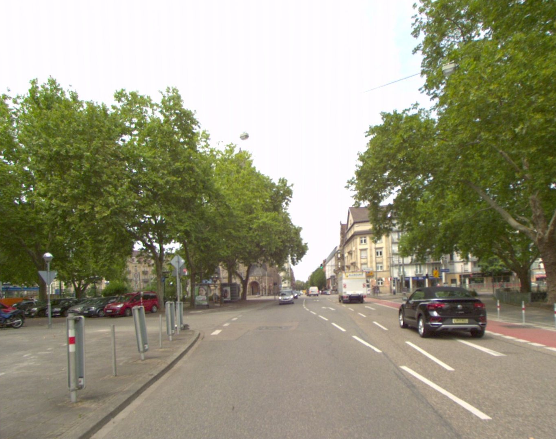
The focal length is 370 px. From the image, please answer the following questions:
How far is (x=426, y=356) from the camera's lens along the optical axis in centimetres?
728

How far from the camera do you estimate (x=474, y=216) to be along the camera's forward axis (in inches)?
1122

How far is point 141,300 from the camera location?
2653 cm

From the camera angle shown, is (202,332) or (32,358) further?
(202,332)

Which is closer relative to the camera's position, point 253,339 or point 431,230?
point 253,339

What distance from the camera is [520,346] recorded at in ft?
27.2

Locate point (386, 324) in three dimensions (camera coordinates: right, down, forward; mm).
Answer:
(4193, 4023, 13514)

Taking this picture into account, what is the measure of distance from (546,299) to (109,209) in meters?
25.9

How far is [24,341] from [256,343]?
8052 mm

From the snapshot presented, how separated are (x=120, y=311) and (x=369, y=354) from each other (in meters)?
23.4

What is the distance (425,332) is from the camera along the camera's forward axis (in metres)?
11.2

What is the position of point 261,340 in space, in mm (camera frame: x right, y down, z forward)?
(-537, 3978, 11709)

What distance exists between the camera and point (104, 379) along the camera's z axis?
21.5ft

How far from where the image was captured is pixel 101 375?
7062mm

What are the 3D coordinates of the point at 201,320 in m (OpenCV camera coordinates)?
(-4.22, 5.59, 19.90)

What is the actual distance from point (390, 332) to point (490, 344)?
10.0ft

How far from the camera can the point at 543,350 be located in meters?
7.83

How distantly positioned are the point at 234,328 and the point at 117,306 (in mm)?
15099

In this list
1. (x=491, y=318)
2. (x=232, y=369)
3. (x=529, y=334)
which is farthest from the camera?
(x=529, y=334)

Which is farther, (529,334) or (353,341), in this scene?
(529,334)

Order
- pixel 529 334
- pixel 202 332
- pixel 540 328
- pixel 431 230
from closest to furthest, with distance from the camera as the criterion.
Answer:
pixel 529 334
pixel 540 328
pixel 202 332
pixel 431 230

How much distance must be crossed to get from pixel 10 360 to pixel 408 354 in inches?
375

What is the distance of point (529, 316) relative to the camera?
15.3 meters
